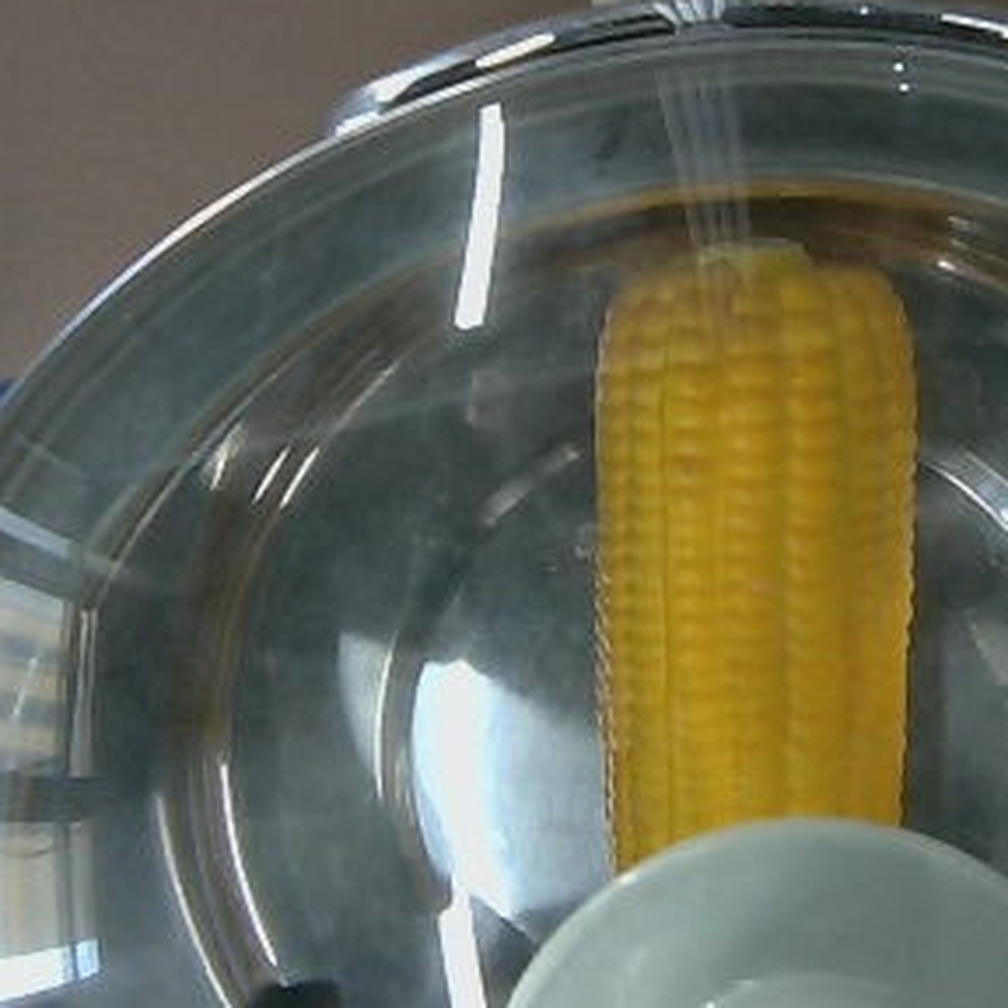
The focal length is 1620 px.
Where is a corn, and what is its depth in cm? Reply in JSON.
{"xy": [754, 372], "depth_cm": 23.5}
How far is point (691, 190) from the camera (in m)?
0.219
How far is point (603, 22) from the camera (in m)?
0.201
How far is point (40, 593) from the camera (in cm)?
20.6
